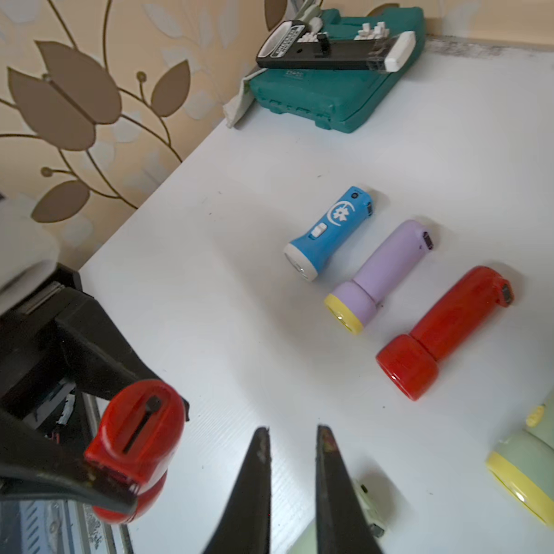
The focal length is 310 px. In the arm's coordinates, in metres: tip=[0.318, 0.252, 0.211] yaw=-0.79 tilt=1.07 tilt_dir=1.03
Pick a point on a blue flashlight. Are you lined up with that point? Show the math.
Blue flashlight: at (311, 249)
Where the gripper would land if lowered vertically: (395, 469)
Error right in the image ≈ -0.053 m
Error up in the image ≈ 0.194 m
Image right, in the arm's axes = (cos(yaw), sin(yaw)) = (cos(-0.79), sin(-0.79)) = (0.704, -0.710)
Image up, in the arm's axes = (-sin(yaw), cos(yaw)) = (0.710, 0.704)
Move = error right * image right + error up * image up = -0.053 * (0.704, -0.710) + 0.194 * (0.710, 0.704) = (0.100, 0.174) m
New position = tip + move = (0.318, 0.252) + (0.100, 0.174) = (0.418, 0.426) m
Distance to move = sqrt(0.100^2 + 0.174^2) = 0.201 m
Lined up (within 0.02 m)? 0.201 >= 0.02, so no
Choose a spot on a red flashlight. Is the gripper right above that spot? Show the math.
Red flashlight: at (410, 358)
Where the gripper would land if lowered vertically: (395, 469)
Error right in the image ≈ 0.029 m
Error up in the image ≈ 0.070 m
Image right, in the arm's axes = (cos(yaw), sin(yaw)) = (cos(-0.79), sin(-0.79)) = (0.704, -0.710)
Image up, in the arm's axes = (-sin(yaw), cos(yaw)) = (0.710, 0.704)
Move = error right * image right + error up * image up = 0.029 * (0.704, -0.710) + 0.070 * (0.710, 0.704) = (0.070, 0.029) m
New position = tip + move = (0.318, 0.252) + (0.070, 0.029) = (0.388, 0.281) m
Distance to move = sqrt(0.070^2 + 0.029^2) = 0.076 m
Lined up (within 0.02 m)? 0.076 >= 0.02, so no
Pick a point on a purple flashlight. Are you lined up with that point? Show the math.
Purple flashlight: at (355, 298)
Where the gripper would land if lowered vertically: (395, 469)
Error right in the image ≈ -0.011 m
Error up in the image ≈ 0.128 m
Image right, in the arm's axes = (cos(yaw), sin(yaw)) = (cos(-0.79), sin(-0.79)) = (0.704, -0.710)
Image up, in the arm's axes = (-sin(yaw), cos(yaw)) = (0.710, 0.704)
Move = error right * image right + error up * image up = -0.011 * (0.704, -0.710) + 0.128 * (0.710, 0.704) = (0.083, 0.098) m
New position = tip + move = (0.318, 0.252) + (0.083, 0.098) = (0.401, 0.350) m
Distance to move = sqrt(0.083^2 + 0.098^2) = 0.128 m
Lined up (within 0.02 m)? 0.128 >= 0.02, so no
